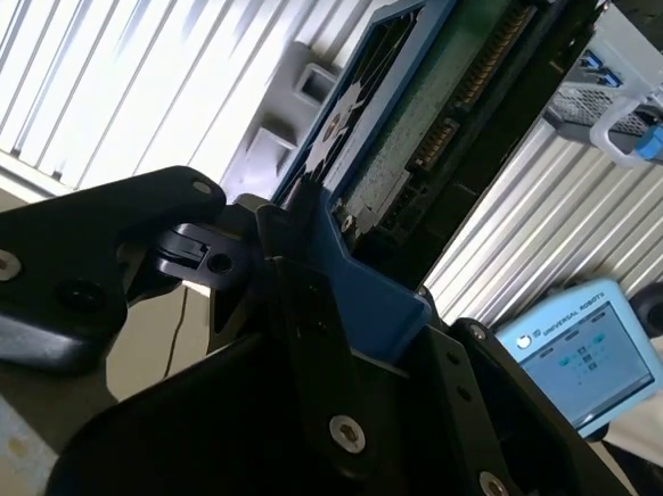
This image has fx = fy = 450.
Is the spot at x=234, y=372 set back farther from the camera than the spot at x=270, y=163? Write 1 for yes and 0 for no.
0

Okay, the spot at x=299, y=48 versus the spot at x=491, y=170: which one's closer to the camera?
the spot at x=491, y=170

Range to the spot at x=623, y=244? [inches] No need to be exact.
21 inches

